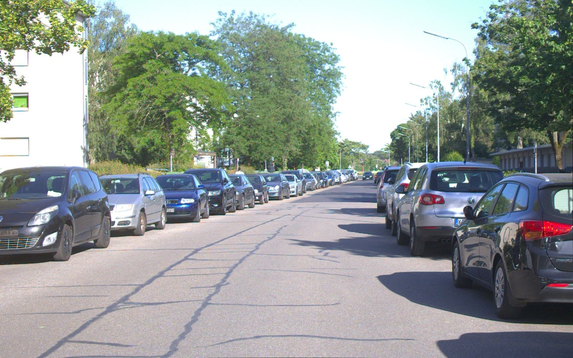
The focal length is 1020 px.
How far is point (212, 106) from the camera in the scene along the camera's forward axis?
68.5m

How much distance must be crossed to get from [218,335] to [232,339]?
28 cm

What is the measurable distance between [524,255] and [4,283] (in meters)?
7.93

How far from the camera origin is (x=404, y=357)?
8513mm

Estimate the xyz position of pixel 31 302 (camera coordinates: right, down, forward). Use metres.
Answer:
(-3.05, 1.52, 12.32)

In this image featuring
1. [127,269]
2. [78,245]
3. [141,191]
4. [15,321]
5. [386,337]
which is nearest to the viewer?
[386,337]

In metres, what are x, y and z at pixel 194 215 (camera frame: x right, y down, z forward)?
(-2.56, 1.13, 28.92)

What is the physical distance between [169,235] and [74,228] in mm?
7266

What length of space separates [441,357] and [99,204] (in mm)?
11406

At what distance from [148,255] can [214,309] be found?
7.66m

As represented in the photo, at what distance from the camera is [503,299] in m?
10.5

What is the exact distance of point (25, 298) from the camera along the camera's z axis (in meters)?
12.8

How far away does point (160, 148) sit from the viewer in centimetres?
7983

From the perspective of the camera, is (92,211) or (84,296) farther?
(92,211)

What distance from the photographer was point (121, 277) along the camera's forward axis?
15.0 meters

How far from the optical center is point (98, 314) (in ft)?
36.6

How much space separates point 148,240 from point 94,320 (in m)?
11.9

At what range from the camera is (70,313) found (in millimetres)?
11235

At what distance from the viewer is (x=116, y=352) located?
28.5 ft

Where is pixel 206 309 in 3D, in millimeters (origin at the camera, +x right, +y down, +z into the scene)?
(-847, 1454, 11173)

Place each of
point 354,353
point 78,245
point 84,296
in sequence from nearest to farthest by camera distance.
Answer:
1. point 354,353
2. point 84,296
3. point 78,245

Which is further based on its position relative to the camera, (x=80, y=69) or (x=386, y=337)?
(x=80, y=69)
